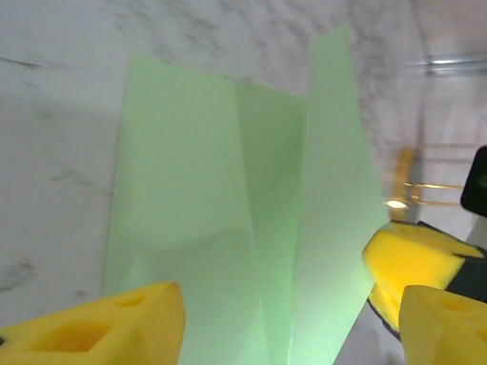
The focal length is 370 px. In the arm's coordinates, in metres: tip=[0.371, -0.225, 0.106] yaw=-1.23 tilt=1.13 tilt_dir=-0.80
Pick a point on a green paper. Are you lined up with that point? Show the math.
Green paper: at (248, 202)
Where the gripper would land if it went straight down: (67, 247)
Error right in the image ≈ 0.107 m
Error up in the image ≈ 0.002 m
Image right, in the arm's axes = (cos(yaw), sin(yaw)) = (cos(-1.23), sin(-1.23)) = (0.334, -0.942)
Image up, in the arm's axes = (-sin(yaw), cos(yaw)) = (0.942, 0.334)
Move = error right * image right + error up * image up = 0.107 * (0.334, -0.942) + 0.002 * (0.942, 0.334) = (0.038, -0.100) m
New position = tip + move = (0.371, -0.225) + (0.038, -0.100) = (0.409, -0.325) m
Distance to move = sqrt(0.038^2 + (-0.100)^2) = 0.107 m
Lined up (within 0.02 m)? 0.107 >= 0.02, so no
